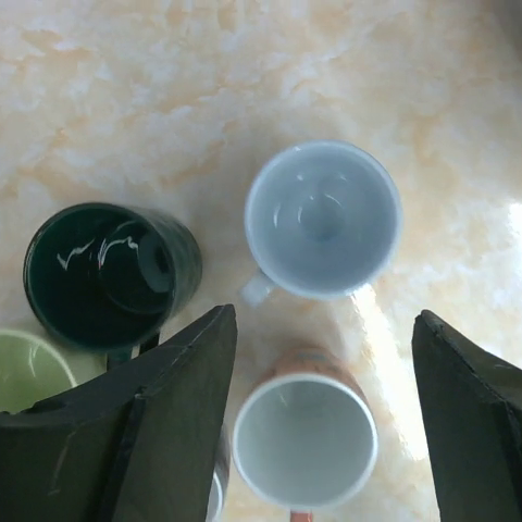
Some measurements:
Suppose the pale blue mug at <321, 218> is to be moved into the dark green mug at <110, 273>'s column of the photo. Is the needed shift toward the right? no
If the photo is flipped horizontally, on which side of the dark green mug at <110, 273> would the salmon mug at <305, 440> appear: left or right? left
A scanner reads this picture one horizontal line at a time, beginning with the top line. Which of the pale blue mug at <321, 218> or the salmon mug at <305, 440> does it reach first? the pale blue mug
